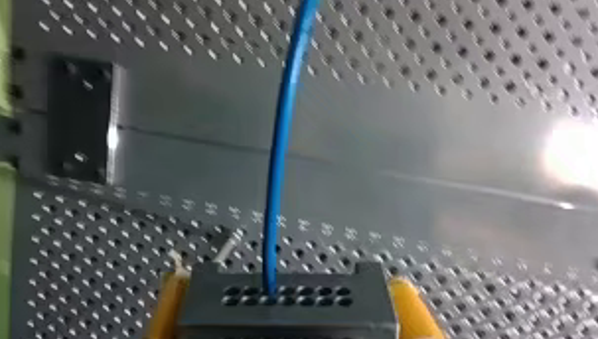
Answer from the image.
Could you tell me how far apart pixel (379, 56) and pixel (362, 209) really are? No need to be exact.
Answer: about 0.12 metres
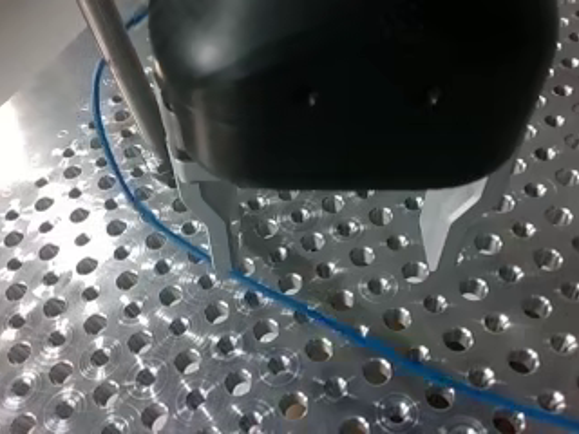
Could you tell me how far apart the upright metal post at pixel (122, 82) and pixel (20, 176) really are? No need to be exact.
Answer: about 0.08 metres
